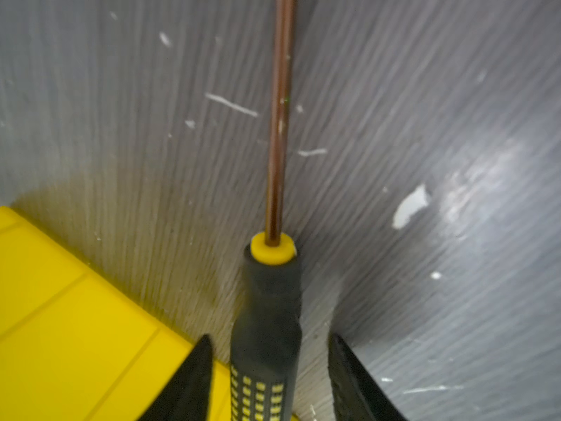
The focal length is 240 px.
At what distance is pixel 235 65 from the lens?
0.059 m

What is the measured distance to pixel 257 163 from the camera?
0.228 feet

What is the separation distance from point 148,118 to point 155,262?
0.201 ft

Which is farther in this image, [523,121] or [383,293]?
[383,293]

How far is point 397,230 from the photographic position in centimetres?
6.5

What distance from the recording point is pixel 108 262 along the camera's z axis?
0.119 meters

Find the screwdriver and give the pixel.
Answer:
(265,320)

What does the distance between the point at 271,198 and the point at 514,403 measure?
0.105 metres

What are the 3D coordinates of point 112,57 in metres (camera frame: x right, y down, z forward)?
(-0.049, -0.041, 0.068)

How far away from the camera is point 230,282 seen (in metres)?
0.097

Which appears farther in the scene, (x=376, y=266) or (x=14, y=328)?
(x=14, y=328)

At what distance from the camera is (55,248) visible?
0.125 meters

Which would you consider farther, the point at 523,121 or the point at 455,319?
the point at 455,319

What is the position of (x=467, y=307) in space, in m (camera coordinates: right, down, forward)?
(0.055, 0.027, 0.070)

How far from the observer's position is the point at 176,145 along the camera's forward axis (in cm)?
7.5

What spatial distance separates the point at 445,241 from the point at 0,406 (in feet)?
0.524

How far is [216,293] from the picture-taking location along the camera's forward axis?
0.340 ft

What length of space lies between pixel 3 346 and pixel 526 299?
0.184m
